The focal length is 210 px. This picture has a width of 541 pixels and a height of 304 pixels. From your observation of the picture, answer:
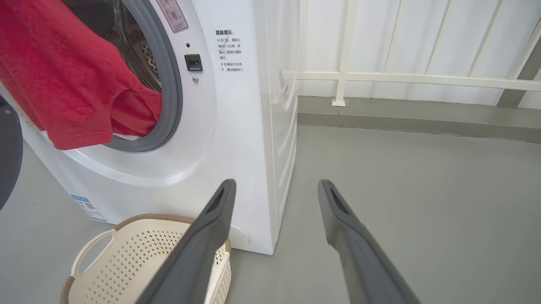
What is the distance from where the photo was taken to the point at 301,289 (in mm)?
457

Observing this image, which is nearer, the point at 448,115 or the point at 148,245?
the point at 148,245

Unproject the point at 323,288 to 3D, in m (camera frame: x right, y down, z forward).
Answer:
(0.123, 0.303, 0.455)

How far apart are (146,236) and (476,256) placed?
81.0 centimetres

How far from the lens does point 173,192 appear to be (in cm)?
44.1

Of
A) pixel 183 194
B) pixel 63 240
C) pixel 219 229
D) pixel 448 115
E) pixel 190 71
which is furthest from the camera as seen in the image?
pixel 448 115

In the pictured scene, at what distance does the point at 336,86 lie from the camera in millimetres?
1109

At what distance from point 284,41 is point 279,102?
111mm

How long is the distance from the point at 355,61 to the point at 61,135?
3.707 ft

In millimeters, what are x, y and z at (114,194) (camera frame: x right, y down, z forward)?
(-377, 106, 506)

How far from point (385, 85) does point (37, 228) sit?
1.60 m

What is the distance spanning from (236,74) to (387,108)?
1053mm

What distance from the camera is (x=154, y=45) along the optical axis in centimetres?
27.8

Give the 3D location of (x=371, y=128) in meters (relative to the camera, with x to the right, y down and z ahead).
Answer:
(0.527, -0.115, 1.052)

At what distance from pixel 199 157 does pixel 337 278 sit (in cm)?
40.4

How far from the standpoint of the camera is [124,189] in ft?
1.57

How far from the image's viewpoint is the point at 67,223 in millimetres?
664

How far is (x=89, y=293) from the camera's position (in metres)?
0.39

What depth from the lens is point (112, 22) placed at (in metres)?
0.56

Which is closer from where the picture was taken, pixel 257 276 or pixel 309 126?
pixel 257 276

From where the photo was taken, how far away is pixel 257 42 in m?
0.24

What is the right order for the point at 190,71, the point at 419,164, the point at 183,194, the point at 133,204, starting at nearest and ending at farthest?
the point at 190,71 → the point at 183,194 → the point at 133,204 → the point at 419,164

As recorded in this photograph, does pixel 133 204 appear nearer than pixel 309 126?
Yes
